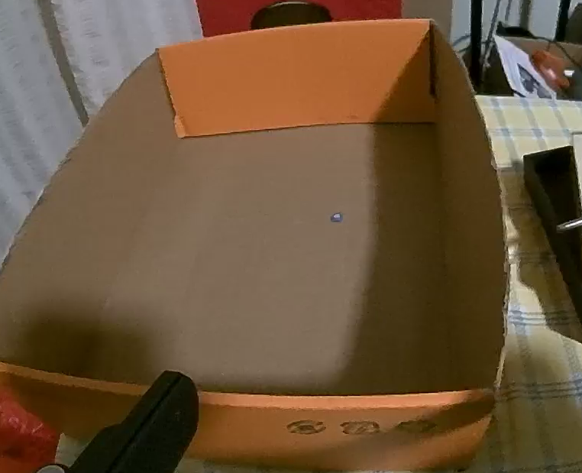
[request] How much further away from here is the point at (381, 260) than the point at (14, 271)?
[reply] 6.3 cm behind.
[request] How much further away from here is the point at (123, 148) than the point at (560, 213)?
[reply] 7.7 cm behind.
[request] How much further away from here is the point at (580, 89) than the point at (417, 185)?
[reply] 31.4 cm behind.
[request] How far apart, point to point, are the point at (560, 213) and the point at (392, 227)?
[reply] Close to 11.4 cm.
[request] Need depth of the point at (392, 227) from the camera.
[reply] 31.4 cm from the camera.
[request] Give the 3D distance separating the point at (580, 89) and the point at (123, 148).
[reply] Around 69.8 cm, point to point.
